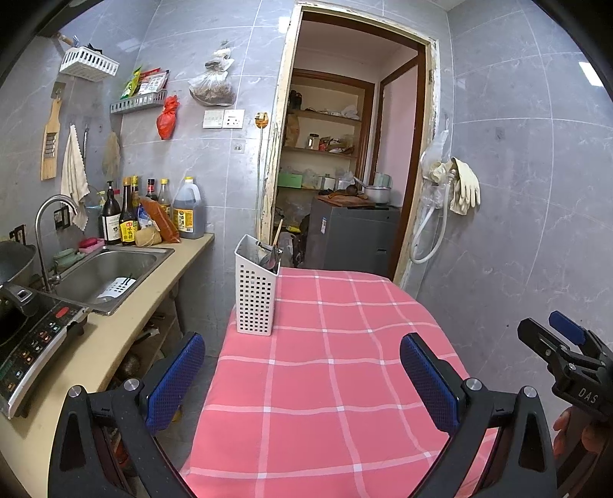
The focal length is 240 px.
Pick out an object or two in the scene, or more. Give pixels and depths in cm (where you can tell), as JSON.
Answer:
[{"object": "tap", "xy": [39, 236]}, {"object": "grey cabinet", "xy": [353, 237], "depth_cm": 142.9}, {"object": "white perforated utensil holder", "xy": [256, 291], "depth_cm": 40.5}, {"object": "steel sink", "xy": [104, 274], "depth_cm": 66.6}, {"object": "induction hob", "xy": [31, 341]}, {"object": "pink checked cloth", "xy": [330, 368], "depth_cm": 37.3}]

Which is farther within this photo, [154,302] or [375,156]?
[375,156]

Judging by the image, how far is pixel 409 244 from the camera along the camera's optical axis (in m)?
1.093

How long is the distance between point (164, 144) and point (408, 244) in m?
1.240

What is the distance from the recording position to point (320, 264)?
5.074 ft

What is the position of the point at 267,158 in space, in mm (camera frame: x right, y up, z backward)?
(-142, 442, -882)

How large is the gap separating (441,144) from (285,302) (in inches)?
38.88

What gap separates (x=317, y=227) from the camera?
1.626m

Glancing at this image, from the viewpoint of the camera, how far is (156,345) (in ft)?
2.564

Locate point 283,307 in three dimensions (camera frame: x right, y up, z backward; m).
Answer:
(-0.046, -0.095, -0.549)

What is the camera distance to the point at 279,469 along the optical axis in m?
0.194

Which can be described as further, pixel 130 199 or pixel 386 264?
pixel 386 264

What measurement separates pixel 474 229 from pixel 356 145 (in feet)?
5.366

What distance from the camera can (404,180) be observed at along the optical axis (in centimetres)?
142.8

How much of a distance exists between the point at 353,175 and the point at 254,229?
55.70 inches

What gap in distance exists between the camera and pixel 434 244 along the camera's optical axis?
1.039 m

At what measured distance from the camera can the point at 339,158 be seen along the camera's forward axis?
2.089 m

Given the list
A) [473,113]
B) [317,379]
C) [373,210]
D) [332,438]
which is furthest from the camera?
[373,210]
